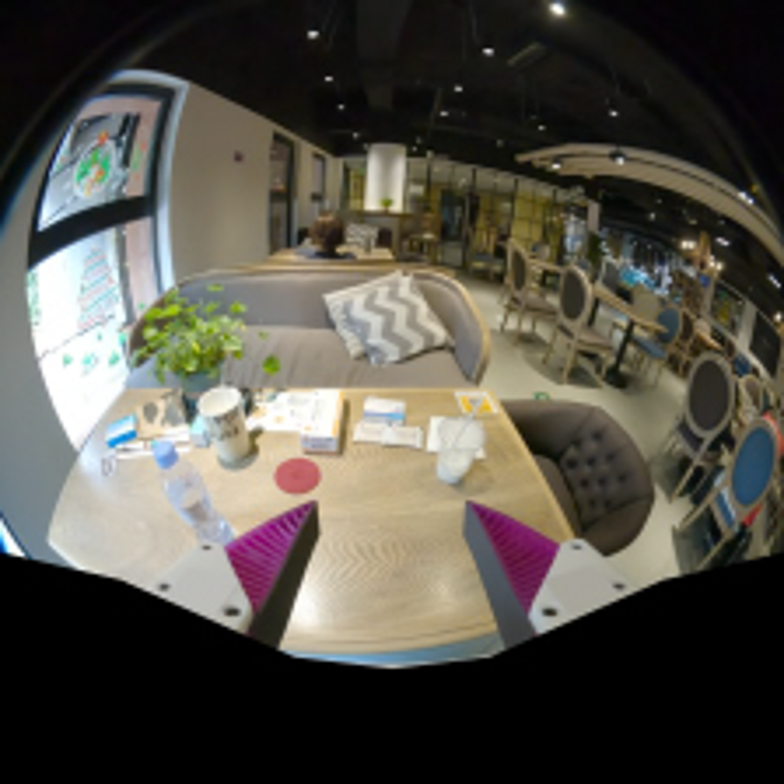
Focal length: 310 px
- If the camera pans right, will the plant drift toward the middle of the frame?
A. yes B. no
- B.
- If this photo were flipped top-to-bottom, on which side would the plant appear, left or right?
A. left B. right
- A.
